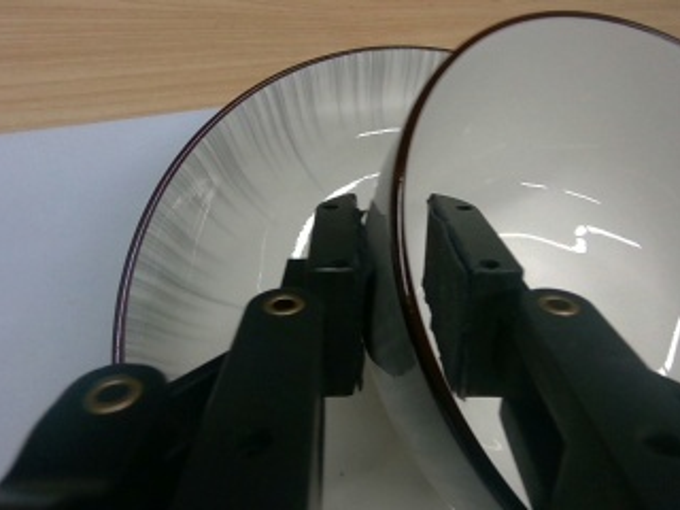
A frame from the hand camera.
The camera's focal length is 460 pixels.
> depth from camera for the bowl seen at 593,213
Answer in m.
0.158 m
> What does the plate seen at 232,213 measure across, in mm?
38 mm
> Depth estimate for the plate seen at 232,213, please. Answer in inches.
4.8 in
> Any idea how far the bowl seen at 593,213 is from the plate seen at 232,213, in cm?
11.9 cm
